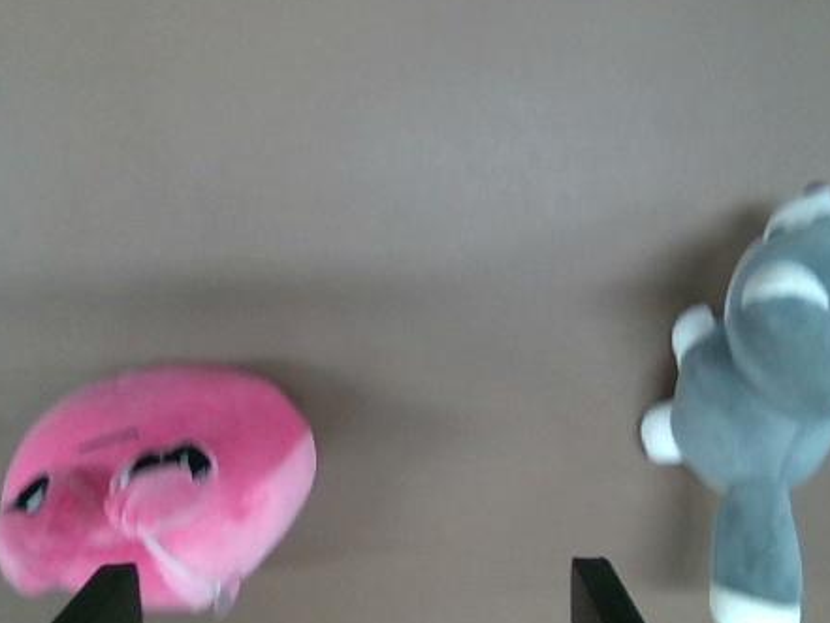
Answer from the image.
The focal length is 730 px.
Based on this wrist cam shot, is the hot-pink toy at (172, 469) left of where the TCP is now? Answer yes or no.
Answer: yes
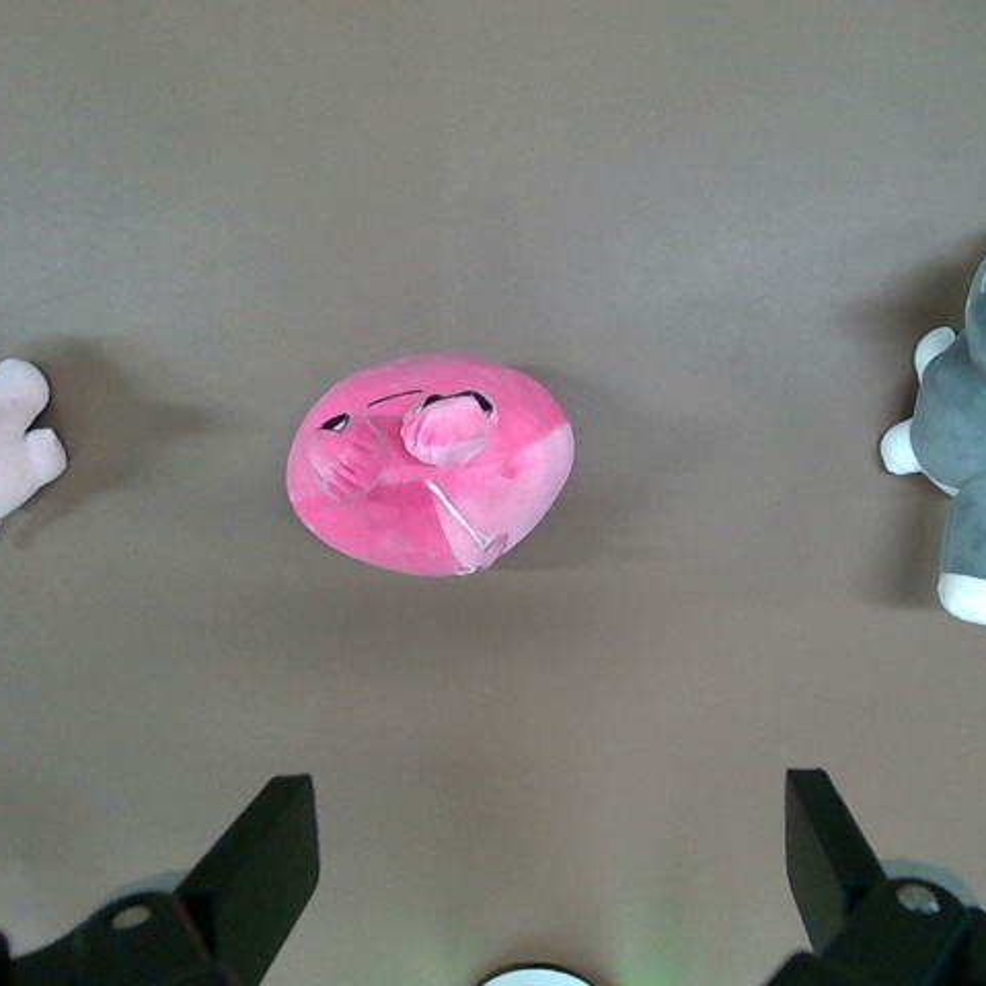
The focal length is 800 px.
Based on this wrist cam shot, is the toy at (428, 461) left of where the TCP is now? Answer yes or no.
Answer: yes
